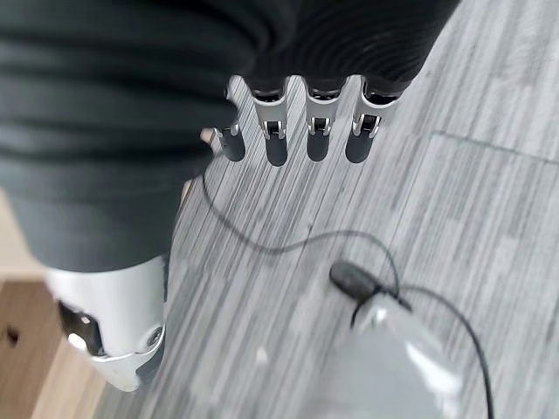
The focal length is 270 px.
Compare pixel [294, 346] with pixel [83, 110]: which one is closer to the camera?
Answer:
pixel [83, 110]
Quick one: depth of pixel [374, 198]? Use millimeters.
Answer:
619
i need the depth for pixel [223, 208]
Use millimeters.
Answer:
698
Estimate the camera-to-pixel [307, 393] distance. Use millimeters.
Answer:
584
